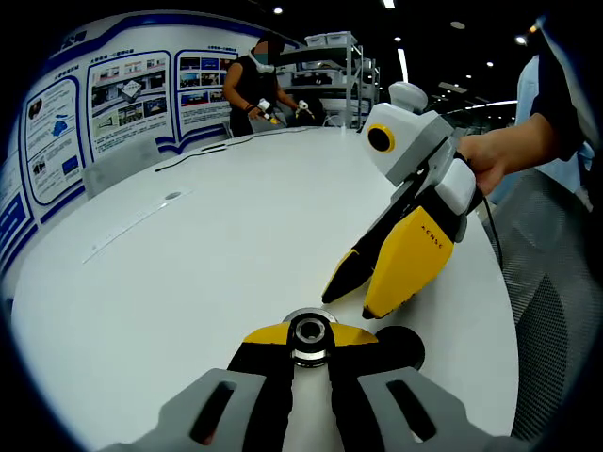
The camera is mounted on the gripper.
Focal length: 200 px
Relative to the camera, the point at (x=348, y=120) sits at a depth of 2095 millimetres.
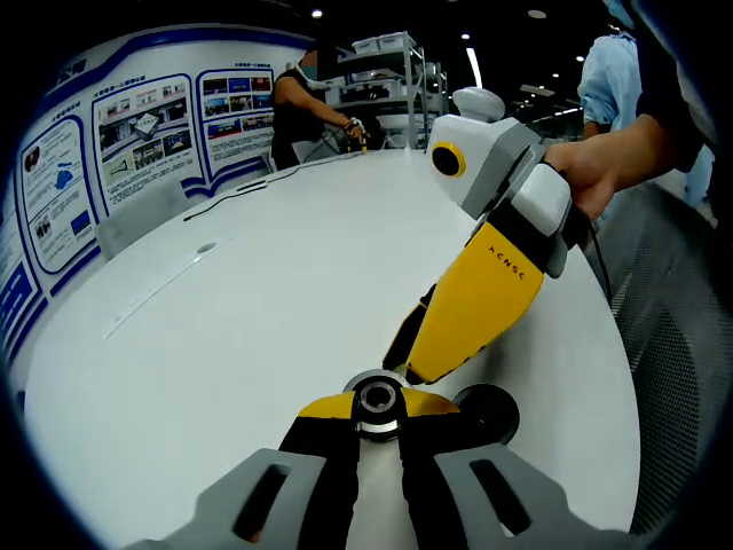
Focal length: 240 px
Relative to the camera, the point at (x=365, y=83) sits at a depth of 1800 millimetres.
